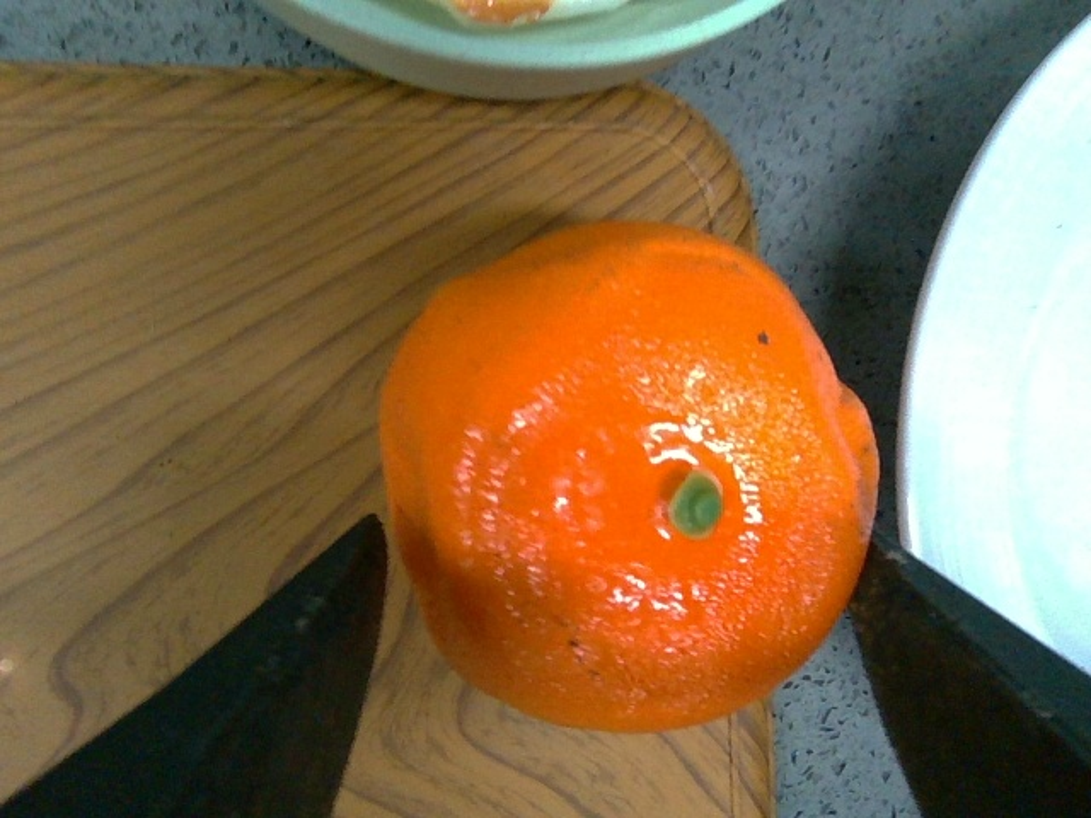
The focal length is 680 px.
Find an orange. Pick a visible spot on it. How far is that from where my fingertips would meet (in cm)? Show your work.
Where the fingertips would meet: pixel (613, 542), depth ~ 10.2 cm
Orange: pixel (623, 469), depth ~ 7.9 cm
Ahead = object depth - fingertip depth = 7.9 - 10.2 = -2.3 cm
Right of the fingertips ~ -0.1 cm
Down from the fingertips ~ -1.3 cm
Straight-line distance = sqrt(ahead**2 + right**2 + down**2) = sqrt((-2.3)**2 + (-0.1)**2 + (-1.3)**2) = 2.6 cm
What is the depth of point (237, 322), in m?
0.12
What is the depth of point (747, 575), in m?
0.08
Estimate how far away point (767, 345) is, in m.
0.08
